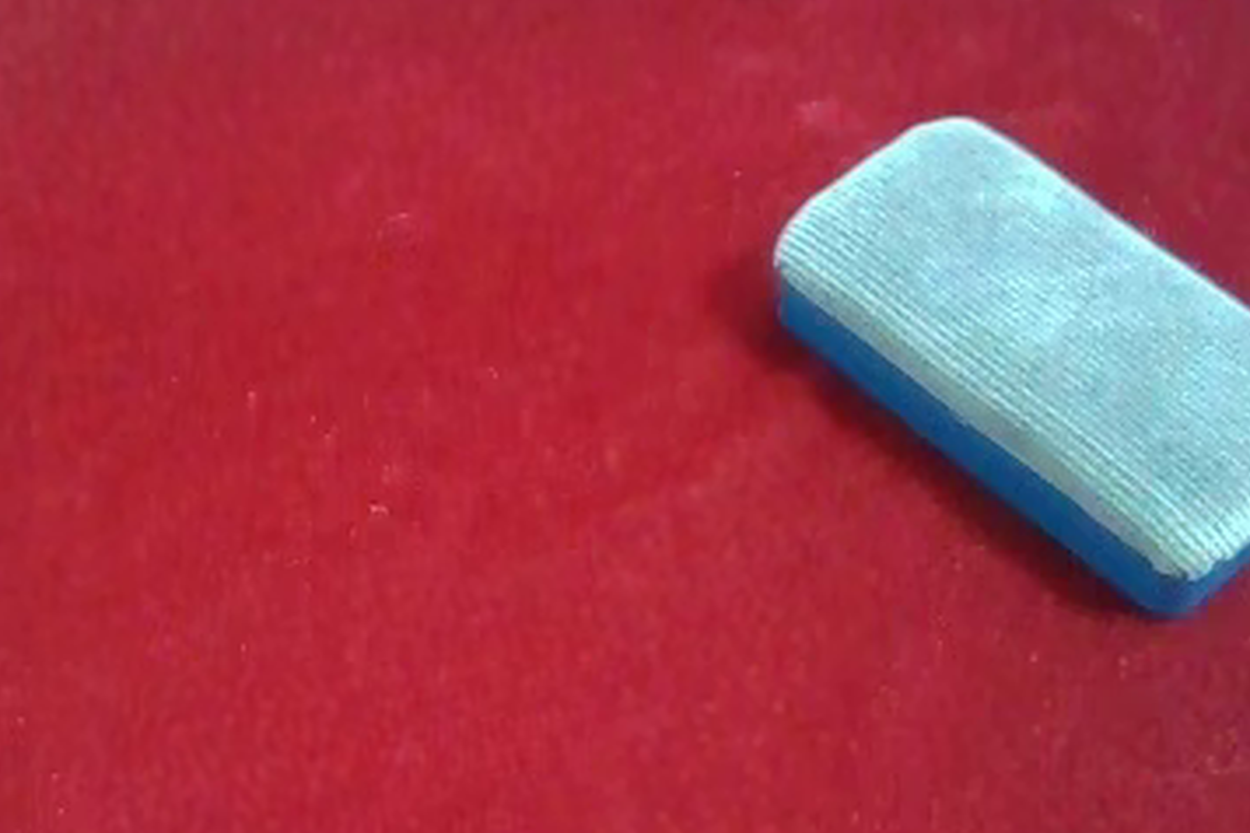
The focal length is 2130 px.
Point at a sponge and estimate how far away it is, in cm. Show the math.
Pixel: (1157, 428)
Edges: (970, 474), (1151, 242)
Span in the image = √((1151 − 970)² + (474 − 242)²) = 294 px
Real span ≈ 5.7 cm
Depth = focal length × real span / span in the image = 2130 × 5.7 / 294 = 41.3 cm
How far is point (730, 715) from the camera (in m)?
0.406
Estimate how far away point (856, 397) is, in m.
0.444
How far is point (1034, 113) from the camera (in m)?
0.482
